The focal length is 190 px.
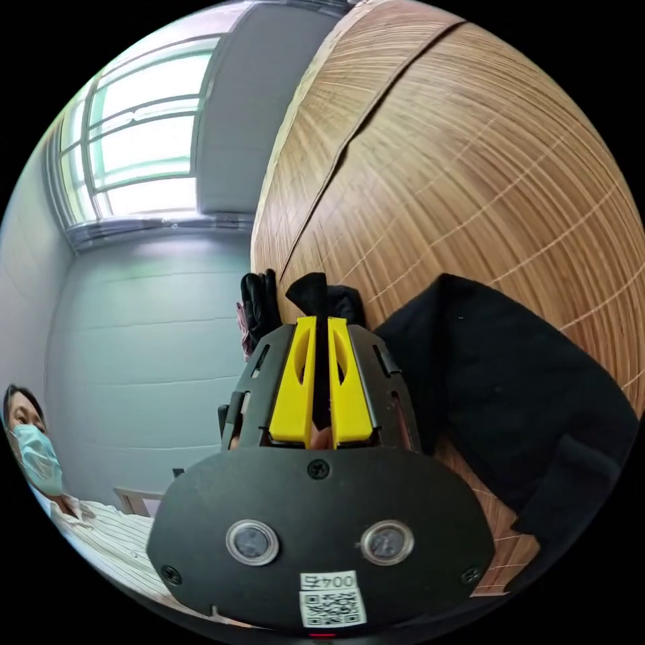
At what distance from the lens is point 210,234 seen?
2.066m

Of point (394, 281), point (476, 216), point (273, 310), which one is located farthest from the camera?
point (273, 310)

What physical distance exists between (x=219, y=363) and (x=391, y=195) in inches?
77.87

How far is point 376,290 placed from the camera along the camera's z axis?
0.898 ft

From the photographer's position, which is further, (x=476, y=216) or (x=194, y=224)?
(x=194, y=224)

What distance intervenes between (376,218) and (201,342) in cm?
200.1

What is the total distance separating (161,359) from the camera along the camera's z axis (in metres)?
1.431

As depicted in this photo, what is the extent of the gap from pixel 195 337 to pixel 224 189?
1.678 meters

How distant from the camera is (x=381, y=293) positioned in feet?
0.872

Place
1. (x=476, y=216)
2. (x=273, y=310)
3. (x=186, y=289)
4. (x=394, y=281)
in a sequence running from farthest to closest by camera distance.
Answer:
(x=186, y=289)
(x=273, y=310)
(x=394, y=281)
(x=476, y=216)

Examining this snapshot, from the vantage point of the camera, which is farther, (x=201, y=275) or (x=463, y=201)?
(x=201, y=275)

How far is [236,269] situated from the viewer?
2.099m

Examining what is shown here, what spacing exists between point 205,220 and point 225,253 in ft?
1.751

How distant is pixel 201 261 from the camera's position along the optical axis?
1.932 meters

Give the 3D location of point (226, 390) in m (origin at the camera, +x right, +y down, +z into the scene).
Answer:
(-0.987, 0.641, 1.656)

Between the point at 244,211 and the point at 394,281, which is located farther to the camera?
the point at 244,211

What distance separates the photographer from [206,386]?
62.02 inches

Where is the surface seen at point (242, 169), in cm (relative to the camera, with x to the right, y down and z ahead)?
(-86.3, -162.5, 143.8)

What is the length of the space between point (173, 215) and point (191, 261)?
0.748 metres

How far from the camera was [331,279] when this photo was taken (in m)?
0.384

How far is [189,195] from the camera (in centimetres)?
164.0

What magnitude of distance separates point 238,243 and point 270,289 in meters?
1.968

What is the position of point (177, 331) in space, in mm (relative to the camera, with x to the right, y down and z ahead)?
(-1539, 61, 1592)
